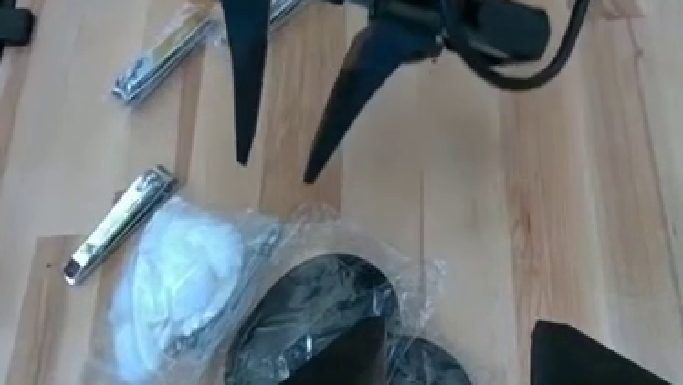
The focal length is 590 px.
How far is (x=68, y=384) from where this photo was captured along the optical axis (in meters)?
0.31

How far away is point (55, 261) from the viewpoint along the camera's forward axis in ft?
1.14

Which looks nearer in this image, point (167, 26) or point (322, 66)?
point (322, 66)

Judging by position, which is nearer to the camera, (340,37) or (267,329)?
(267,329)

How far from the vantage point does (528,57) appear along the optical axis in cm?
23.9

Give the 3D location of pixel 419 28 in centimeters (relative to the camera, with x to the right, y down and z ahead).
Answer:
(3.1, -6.3, 23.3)

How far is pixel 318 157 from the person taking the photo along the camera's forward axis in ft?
0.84

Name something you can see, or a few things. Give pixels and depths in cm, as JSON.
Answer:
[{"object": "silver nail clipper", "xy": [119, 223], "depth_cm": 33.9}]

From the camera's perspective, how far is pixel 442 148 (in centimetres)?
32.4

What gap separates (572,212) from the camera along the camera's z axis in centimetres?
29.3

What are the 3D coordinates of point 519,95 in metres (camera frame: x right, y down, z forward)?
(0.099, -0.054, 0.327)

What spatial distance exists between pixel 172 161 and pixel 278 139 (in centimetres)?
6.4

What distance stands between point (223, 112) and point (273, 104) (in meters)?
0.03

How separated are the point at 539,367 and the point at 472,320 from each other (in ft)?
0.63

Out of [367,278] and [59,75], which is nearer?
[367,278]

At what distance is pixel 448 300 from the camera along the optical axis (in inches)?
11.32

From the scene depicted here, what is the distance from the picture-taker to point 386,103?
1.128 feet

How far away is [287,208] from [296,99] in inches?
2.75
